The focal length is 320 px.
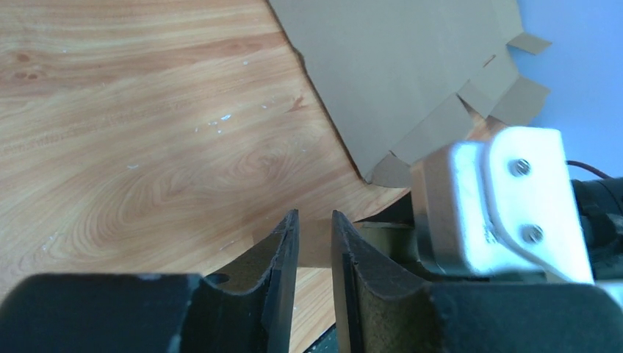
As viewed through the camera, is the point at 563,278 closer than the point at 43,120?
Yes

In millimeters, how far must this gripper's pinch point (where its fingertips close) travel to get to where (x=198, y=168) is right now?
131

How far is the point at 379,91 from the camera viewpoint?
0.371 meters

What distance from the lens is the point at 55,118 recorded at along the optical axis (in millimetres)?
193

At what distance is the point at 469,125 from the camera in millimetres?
464

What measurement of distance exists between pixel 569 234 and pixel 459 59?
469mm

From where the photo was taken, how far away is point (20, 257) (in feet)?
0.583

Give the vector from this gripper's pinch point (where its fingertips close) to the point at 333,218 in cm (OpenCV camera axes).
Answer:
(0.8, -0.1, -1.5)

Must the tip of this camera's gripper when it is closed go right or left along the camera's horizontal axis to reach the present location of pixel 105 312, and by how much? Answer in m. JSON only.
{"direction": "left", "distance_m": 0.019}

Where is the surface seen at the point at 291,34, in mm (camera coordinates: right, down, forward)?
(-25, -138, 303)

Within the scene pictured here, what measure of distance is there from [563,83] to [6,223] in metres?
0.813

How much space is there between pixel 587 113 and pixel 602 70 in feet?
0.264

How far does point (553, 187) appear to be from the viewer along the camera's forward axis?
98mm

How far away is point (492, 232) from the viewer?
92mm

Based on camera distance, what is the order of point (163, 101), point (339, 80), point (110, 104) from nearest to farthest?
point (110, 104) < point (163, 101) < point (339, 80)

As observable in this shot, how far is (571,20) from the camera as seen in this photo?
0.565m

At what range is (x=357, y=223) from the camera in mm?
196

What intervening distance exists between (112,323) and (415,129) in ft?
1.338

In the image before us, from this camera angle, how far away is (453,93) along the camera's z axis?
467 mm

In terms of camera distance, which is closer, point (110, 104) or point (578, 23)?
point (110, 104)

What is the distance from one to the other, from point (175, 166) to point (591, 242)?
9.76 inches

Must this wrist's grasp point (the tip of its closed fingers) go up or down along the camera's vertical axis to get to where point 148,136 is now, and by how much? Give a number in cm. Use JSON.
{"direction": "up", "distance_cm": 4.8}

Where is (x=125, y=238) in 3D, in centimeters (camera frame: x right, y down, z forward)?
(-12.7, 3.9, 20.8)

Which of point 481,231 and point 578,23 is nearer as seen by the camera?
point 481,231

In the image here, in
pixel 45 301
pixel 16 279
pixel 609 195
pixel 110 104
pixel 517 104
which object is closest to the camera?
pixel 45 301

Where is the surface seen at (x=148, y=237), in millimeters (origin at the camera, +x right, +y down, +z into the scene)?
(-116, 39, 216)

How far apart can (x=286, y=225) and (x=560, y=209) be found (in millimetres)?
90
